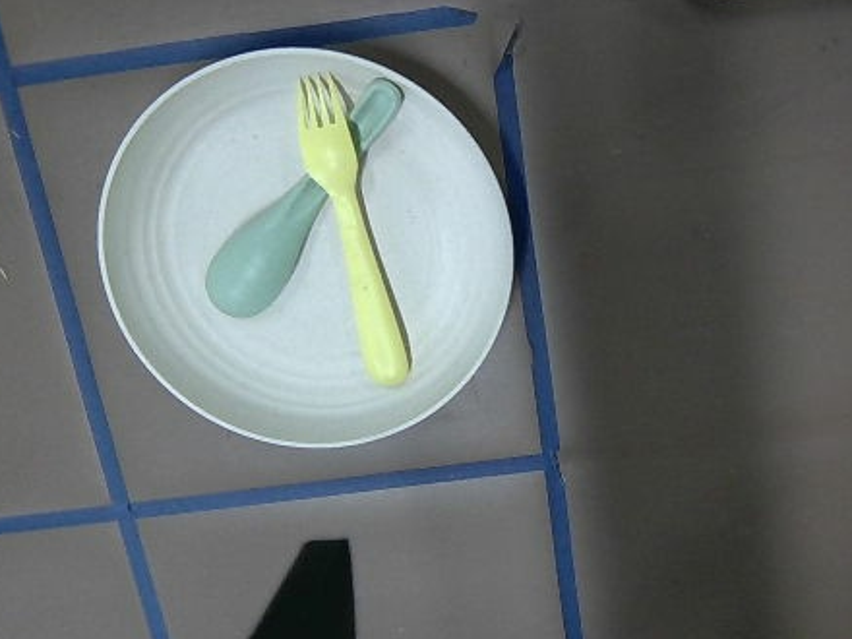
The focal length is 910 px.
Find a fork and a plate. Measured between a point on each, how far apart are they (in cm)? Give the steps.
Fork: at (328, 150), depth ~ 43.2 cm
Plate: at (208, 155), depth ~ 45.0 cm
Difference across the image ~ 6.4 cm
Depth difference = 45.0 - 43.2 = 1.8 cm
Distance = sqrt(difference across the image**2 + depth difference**2) = sqrt(6.4**2 + 1.8**2) = 6.6 cm
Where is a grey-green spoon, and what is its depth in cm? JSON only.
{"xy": [250, 270], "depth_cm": 45.3}
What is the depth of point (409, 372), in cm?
47.5
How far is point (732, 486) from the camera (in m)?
0.51
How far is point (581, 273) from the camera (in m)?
0.47
